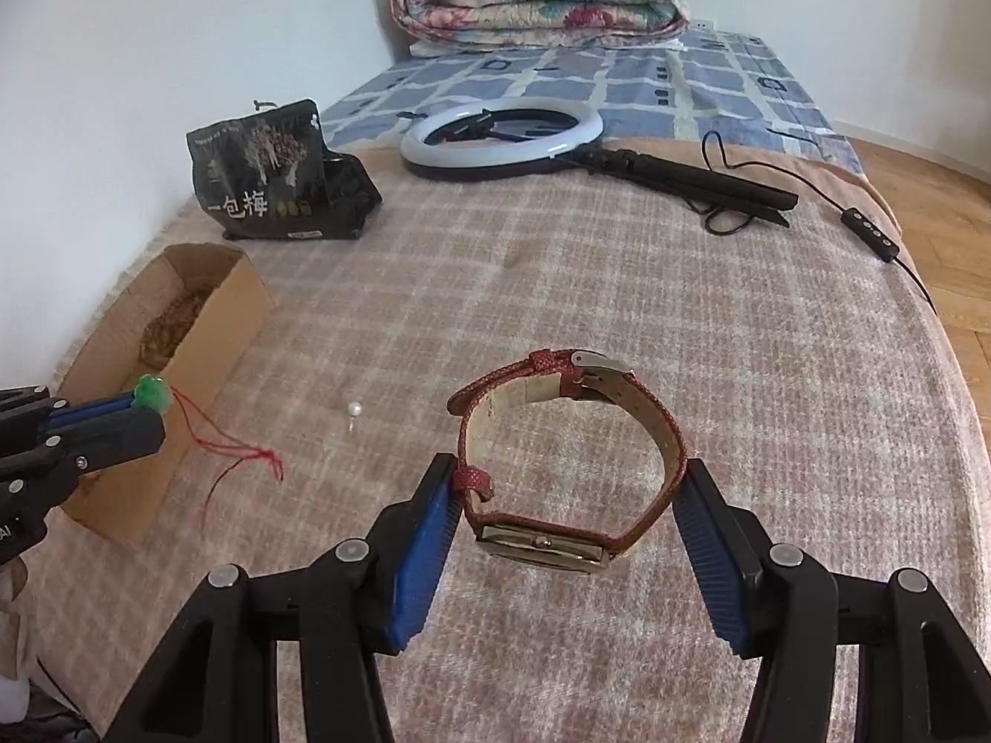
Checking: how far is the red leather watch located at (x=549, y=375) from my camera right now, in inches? Approx. 4.8 inches
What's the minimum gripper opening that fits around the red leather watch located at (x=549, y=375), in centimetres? Approx. 5.7 centimetres
